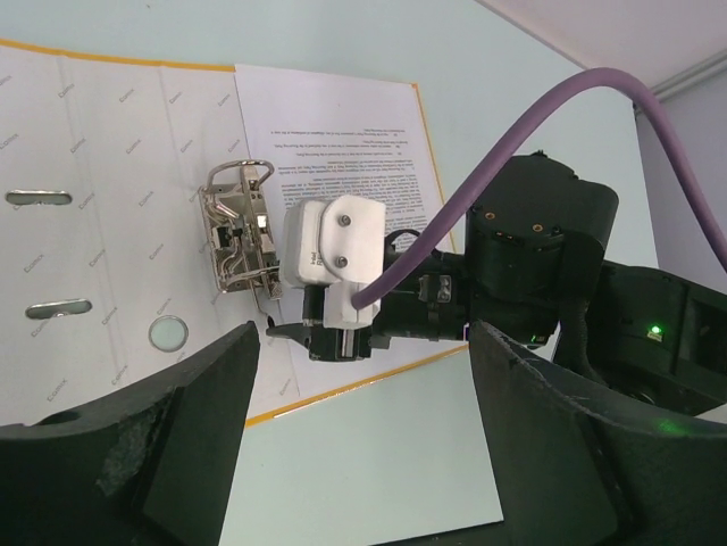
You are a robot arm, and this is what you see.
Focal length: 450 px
mechanism pixel ... (236, 232)
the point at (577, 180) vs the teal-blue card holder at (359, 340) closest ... No teal-blue card holder in this image
files pixel ... (341, 137)
range to the point at (111, 355) (cm) ... 31.2
additional distance the point at (596, 158) beyond the point at (259, 105) (cm) ... 31.7
